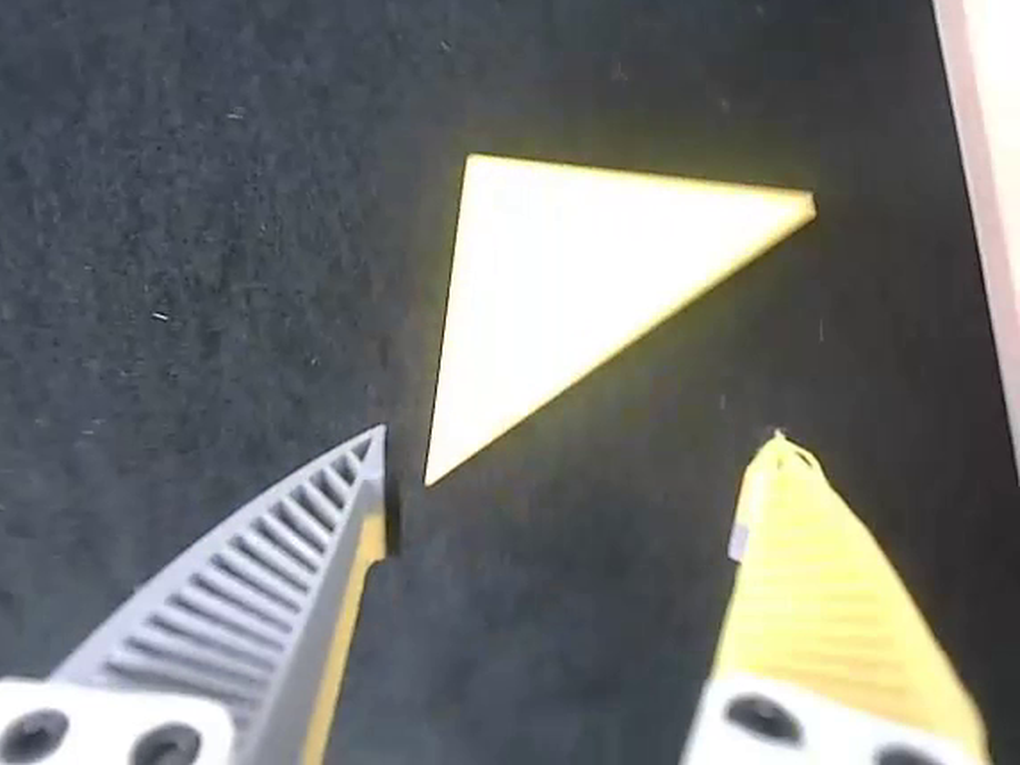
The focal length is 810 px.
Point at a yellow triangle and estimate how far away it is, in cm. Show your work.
Pixel: (575, 257)
Edge pixels: (491, 157), (623, 347)
Apparent size = √((623 - 491)² + (347 - 157)²) = 231 px
Real size ≈ 4.8 cm
Distance = focal length × real size / apparent size = 810 × 4.8 / 231 = 16.8 cm
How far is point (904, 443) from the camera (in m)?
0.169
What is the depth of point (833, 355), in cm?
16.7
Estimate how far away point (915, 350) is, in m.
0.165
